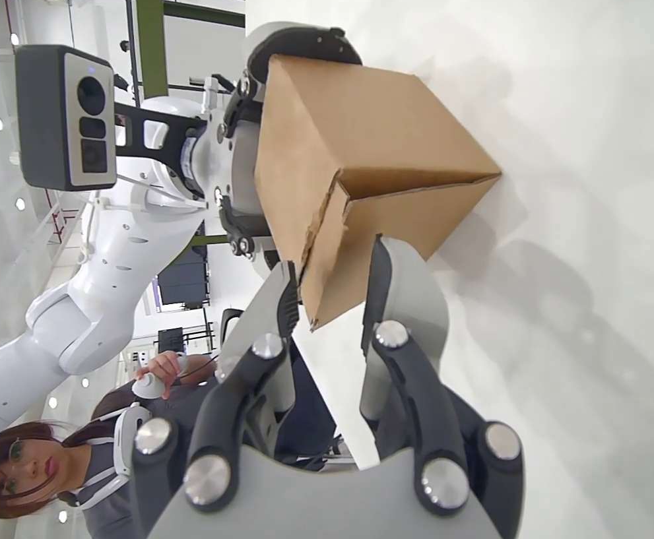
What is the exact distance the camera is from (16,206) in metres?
5.300

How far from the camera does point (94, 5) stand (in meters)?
4.746

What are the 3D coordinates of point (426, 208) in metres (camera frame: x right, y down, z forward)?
(0.041, -0.026, 0.129)

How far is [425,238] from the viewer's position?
153 mm

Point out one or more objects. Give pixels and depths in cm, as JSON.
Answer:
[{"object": "carton", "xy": [375, 152], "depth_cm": 11.2}]

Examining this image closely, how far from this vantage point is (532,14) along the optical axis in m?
0.104

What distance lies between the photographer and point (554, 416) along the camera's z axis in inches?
4.84

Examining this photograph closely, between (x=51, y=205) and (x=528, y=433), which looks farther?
(x=51, y=205)

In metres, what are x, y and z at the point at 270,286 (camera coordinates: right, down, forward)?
(-0.020, 0.005, 0.111)

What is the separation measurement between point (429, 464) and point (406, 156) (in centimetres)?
10.0

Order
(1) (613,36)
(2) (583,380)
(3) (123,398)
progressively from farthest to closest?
(3) (123,398) → (2) (583,380) → (1) (613,36)

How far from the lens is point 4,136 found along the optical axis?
506.7 cm

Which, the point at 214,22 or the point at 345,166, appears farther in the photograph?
the point at 214,22

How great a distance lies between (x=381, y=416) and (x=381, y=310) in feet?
0.099

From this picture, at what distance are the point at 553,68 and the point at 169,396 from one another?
95.6 cm

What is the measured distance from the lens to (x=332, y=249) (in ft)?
0.405

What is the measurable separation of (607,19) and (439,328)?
0.112 m

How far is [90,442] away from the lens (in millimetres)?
774
